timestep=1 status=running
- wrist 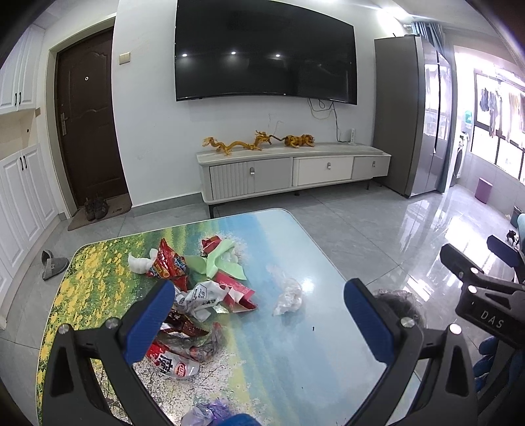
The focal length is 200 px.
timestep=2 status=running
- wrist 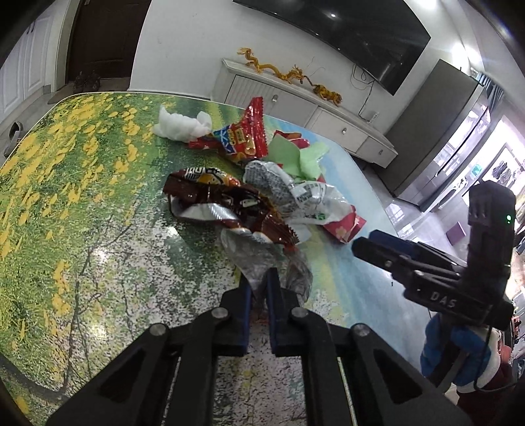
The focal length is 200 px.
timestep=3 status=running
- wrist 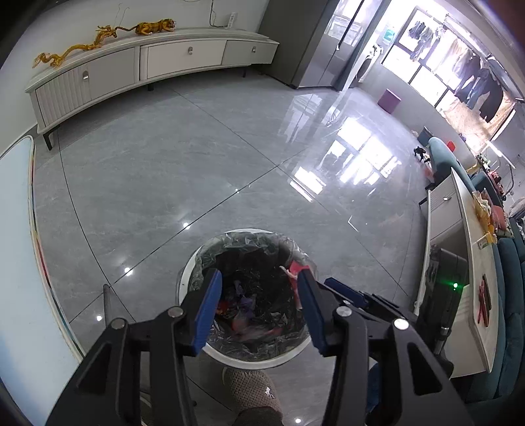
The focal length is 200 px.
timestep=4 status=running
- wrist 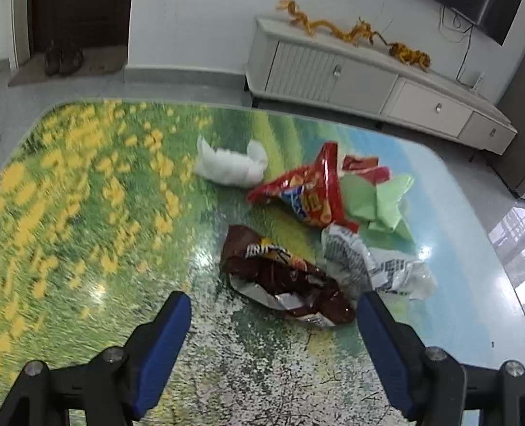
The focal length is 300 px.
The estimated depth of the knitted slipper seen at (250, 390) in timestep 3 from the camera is 0.4 meters.
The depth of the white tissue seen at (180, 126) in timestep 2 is 0.2 meters.
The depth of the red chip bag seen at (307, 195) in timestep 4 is 0.2 meters.
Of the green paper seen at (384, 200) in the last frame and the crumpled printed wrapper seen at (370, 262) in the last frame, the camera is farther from the green paper.
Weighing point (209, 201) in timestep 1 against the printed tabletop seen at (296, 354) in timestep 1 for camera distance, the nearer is the printed tabletop seen at (296, 354) in timestep 1.
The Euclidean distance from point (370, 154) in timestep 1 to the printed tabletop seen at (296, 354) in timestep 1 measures 1.9 meters.
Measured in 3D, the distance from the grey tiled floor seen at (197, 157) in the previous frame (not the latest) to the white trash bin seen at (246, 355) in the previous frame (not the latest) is 0.7 meters.
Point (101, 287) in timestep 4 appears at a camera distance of 0.2 meters.
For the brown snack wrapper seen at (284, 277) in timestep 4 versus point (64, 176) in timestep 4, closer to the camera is the brown snack wrapper seen at (284, 277) in timestep 4.
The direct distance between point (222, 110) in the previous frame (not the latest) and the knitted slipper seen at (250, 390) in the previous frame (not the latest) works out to 1.3 meters.
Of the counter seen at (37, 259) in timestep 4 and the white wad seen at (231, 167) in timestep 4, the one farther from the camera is the white wad.
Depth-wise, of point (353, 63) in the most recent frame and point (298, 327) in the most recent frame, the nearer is point (298, 327) in the most recent frame.
